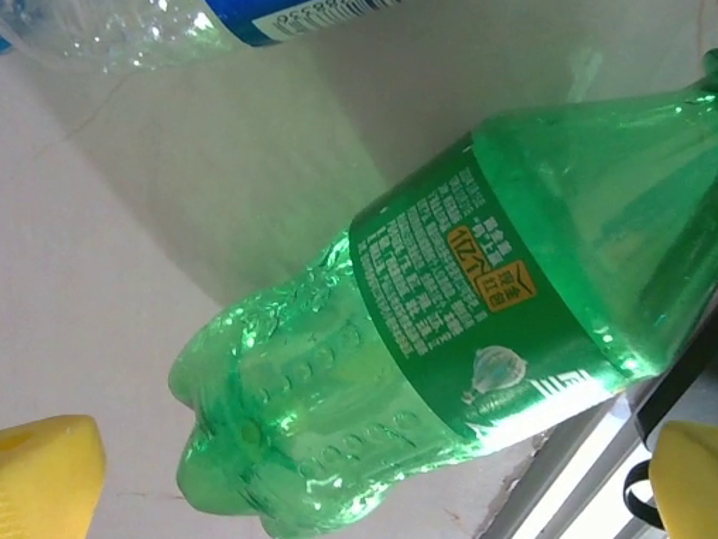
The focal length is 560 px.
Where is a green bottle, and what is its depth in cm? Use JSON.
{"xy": [536, 275], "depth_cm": 9.2}
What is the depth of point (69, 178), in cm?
14.8
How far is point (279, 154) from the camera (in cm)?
14.2
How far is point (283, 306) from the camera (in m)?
0.121
